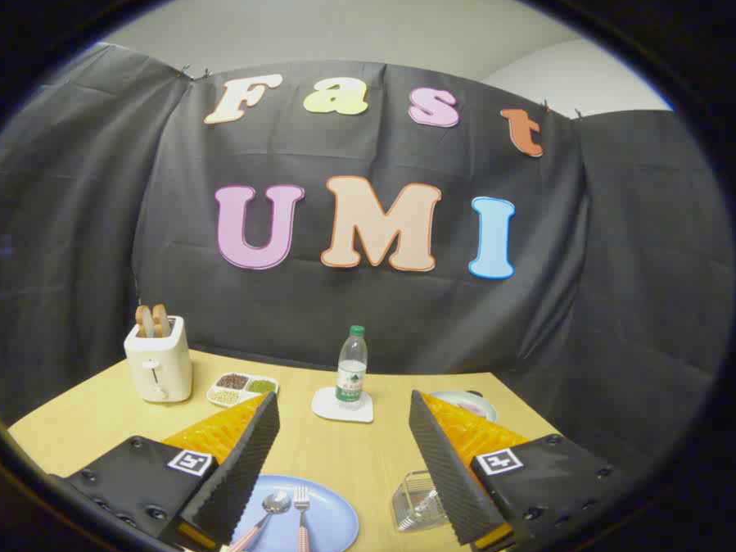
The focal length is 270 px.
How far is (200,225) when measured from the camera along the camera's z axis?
730mm

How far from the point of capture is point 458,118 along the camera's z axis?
2.462 ft

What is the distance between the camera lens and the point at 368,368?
0.813 m

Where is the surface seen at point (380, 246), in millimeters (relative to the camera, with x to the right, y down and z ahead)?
(36, -98, 782)

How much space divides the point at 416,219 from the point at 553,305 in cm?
61.3

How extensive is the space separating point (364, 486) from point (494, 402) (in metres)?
0.439

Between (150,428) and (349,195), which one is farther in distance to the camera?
(349,195)

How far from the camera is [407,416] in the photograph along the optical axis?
52.3 cm

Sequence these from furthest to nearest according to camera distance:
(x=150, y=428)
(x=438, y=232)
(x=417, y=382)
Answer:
(x=438, y=232) > (x=417, y=382) > (x=150, y=428)

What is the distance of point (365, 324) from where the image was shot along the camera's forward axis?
31.54 inches

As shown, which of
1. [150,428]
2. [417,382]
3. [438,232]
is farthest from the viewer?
[438,232]

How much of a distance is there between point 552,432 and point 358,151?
1.016 m

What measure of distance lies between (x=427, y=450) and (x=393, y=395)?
23.05 inches

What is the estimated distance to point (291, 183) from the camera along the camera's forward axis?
29.22 inches

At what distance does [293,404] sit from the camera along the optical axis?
1.744ft

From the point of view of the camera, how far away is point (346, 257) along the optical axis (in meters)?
0.779

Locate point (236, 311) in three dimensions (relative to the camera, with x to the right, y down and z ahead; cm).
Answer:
(-41.6, 12.6, 77.1)

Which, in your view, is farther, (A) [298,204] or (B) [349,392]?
(A) [298,204]

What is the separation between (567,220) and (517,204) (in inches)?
9.31

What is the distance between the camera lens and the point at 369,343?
80.7 centimetres

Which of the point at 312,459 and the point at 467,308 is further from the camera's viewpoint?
the point at 467,308

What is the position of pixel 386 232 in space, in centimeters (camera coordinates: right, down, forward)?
(5.4, -14.8, 77.9)

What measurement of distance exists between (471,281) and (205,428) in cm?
83.3
